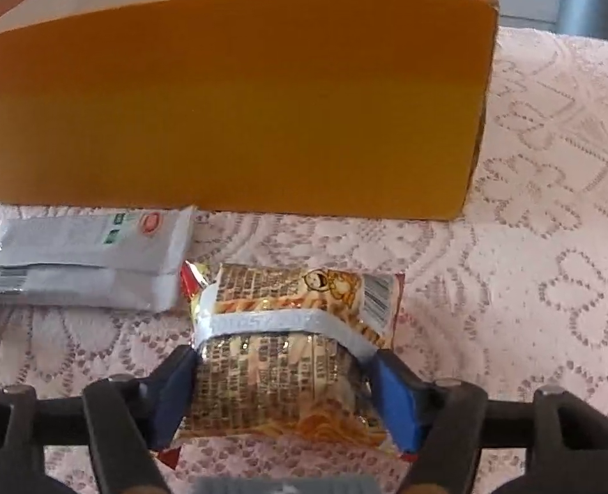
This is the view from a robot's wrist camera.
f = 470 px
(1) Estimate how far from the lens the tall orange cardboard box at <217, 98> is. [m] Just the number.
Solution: 0.193
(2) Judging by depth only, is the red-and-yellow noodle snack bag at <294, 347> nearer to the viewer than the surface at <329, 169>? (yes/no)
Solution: Yes
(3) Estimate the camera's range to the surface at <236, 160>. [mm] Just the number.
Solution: 218
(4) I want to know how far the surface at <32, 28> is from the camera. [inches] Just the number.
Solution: 6.7
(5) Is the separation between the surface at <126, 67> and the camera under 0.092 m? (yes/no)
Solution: No
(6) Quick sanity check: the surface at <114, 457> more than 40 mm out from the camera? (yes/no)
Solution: Yes
